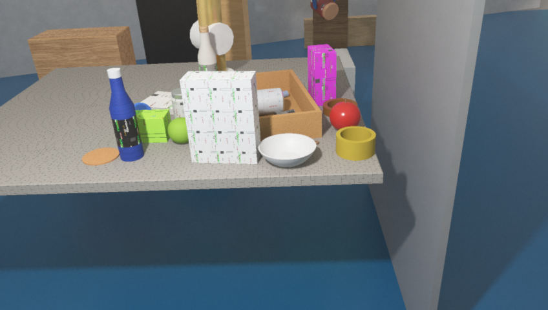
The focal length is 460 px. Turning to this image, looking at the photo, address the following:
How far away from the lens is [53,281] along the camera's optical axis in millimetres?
1712

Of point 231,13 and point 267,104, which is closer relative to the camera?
point 267,104

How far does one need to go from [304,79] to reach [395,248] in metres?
0.685

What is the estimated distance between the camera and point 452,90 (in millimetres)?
1011

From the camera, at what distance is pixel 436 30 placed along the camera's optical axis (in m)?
1.103

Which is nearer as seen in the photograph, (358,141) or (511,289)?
(358,141)

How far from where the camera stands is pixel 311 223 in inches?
76.80

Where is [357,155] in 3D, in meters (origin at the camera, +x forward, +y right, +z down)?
(1.110, 0.200, 0.001)

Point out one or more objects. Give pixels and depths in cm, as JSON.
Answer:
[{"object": "can", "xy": [270, 101], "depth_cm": 134.8}, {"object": "bowl", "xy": [287, 149], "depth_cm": 116.9}, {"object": "coaster", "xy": [100, 156], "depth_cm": 119.6}]

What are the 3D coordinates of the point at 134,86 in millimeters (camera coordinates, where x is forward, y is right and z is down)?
(1699, -513, -252)

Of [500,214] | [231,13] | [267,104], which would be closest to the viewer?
[267,104]

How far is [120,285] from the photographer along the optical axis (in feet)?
5.501

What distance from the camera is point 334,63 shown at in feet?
4.535

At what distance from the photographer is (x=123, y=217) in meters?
2.053

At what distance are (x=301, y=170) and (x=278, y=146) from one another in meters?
0.111

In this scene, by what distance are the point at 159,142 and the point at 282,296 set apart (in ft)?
2.303

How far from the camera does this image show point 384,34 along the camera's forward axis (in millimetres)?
1709

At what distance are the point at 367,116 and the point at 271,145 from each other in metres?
1.858
